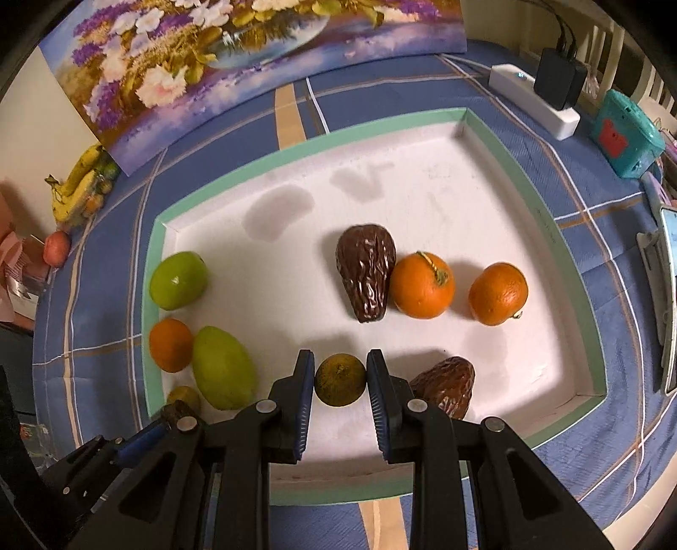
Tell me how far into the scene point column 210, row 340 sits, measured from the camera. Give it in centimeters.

Point column 210, row 340 sits about 14 centimeters away.

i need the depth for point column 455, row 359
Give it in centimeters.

12 centimeters, roughly.

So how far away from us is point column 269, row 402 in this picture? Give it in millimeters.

Maybe 81 millimeters.

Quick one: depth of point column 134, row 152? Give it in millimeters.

Looks like 278 millimeters.

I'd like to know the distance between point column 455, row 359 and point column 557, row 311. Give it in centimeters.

I get 9 centimeters.

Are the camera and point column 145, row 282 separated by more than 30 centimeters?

no

